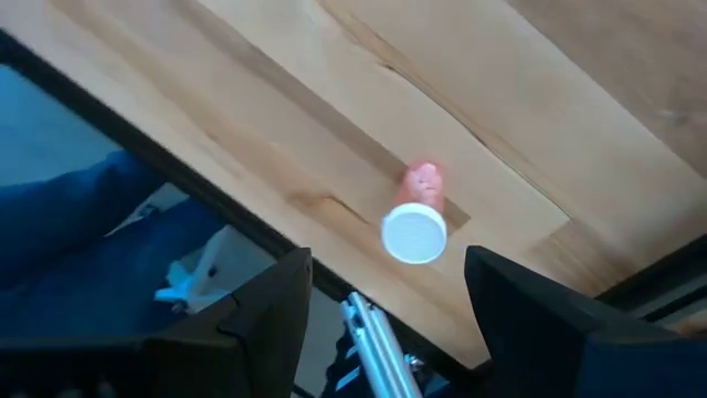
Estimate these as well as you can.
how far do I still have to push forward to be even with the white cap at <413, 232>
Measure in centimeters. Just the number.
3.8
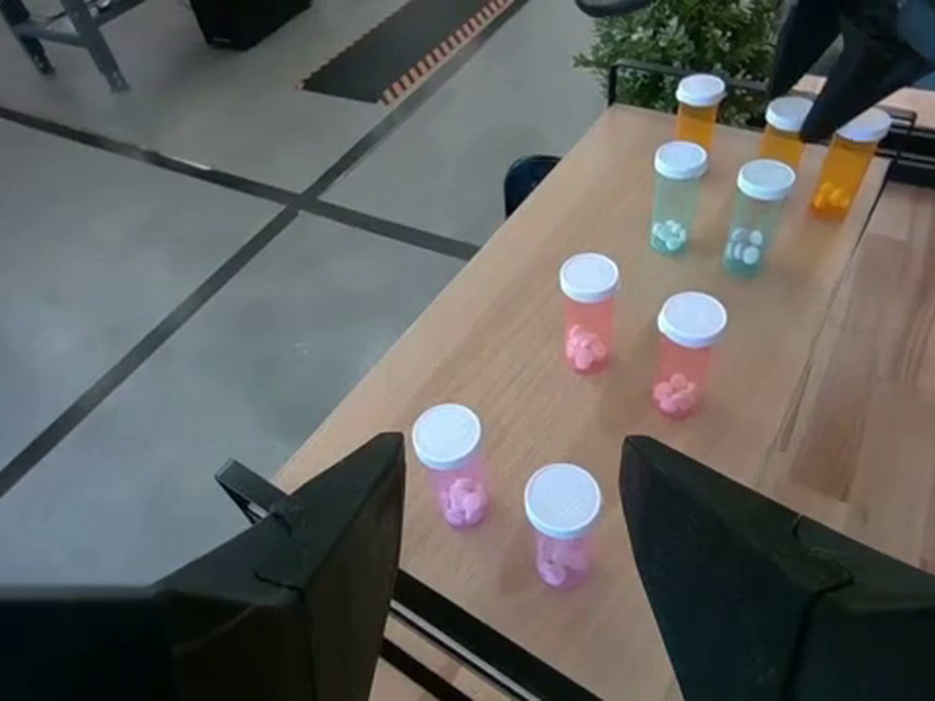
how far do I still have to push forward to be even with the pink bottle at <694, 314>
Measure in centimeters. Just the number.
16.0
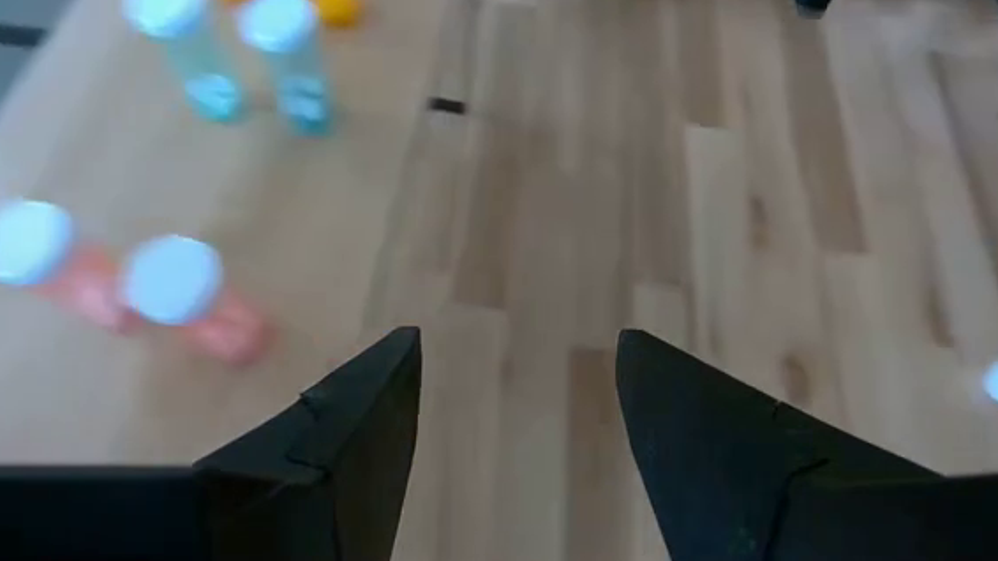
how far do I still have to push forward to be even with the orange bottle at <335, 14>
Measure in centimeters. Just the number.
22.1
